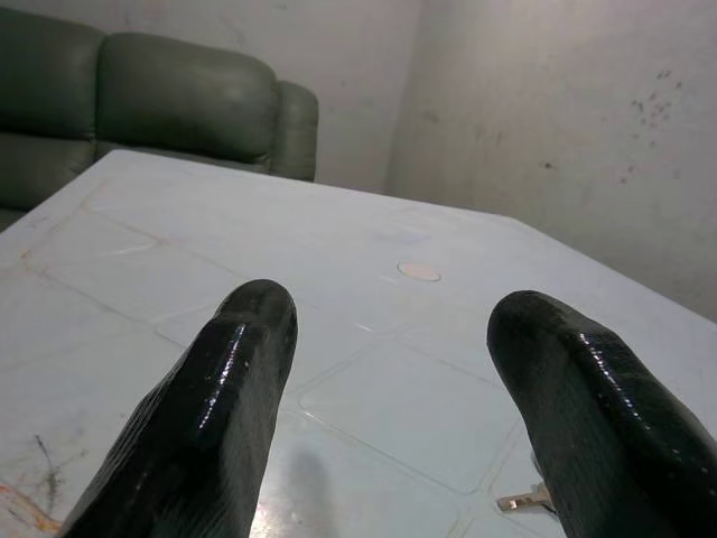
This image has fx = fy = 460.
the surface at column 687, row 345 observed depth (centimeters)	46.9
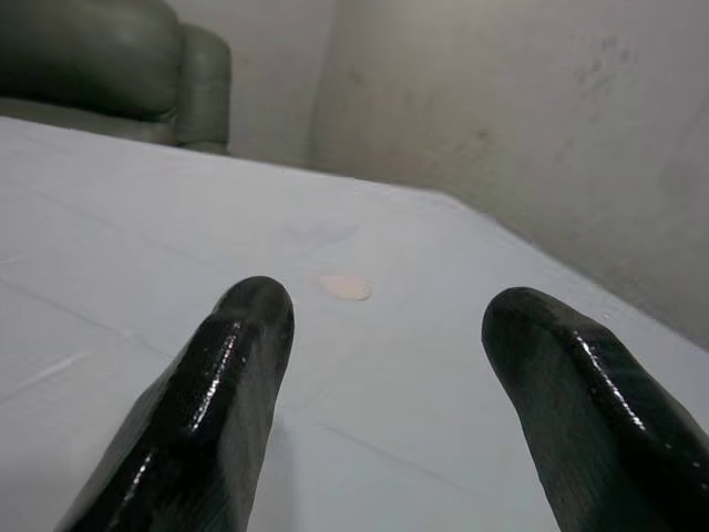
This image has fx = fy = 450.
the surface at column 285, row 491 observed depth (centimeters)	18.5
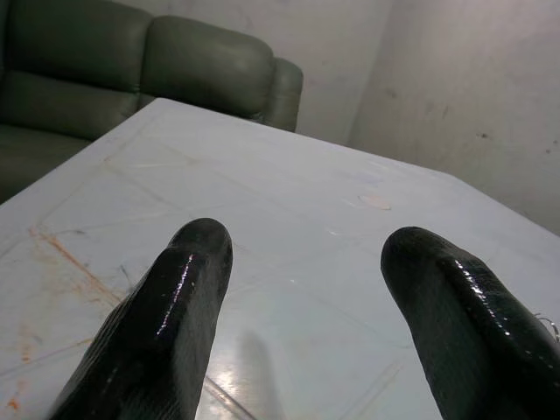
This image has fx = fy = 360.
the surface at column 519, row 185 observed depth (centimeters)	84.8
